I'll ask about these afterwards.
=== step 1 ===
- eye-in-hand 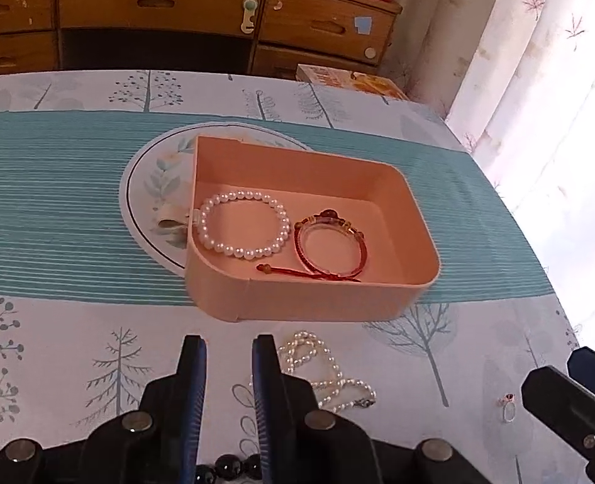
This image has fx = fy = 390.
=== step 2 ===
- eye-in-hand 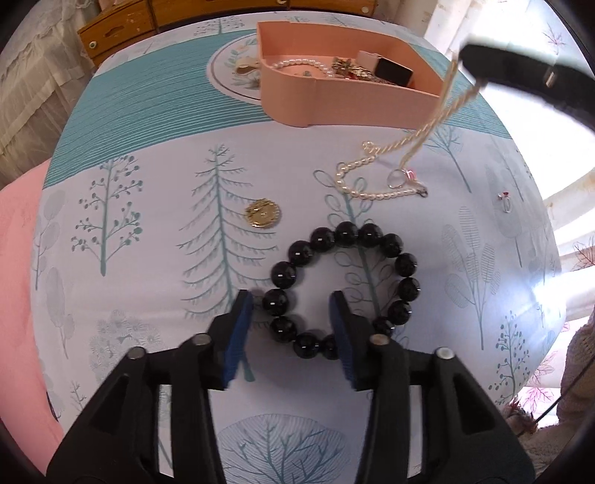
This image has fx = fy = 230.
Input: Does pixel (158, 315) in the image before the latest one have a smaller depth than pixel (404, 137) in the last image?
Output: Nope
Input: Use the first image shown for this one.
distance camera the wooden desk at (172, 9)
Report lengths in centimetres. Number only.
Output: 75.5
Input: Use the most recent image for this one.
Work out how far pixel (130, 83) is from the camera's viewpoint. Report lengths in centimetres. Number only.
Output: 19.3
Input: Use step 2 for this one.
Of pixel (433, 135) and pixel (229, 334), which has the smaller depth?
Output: pixel (229, 334)
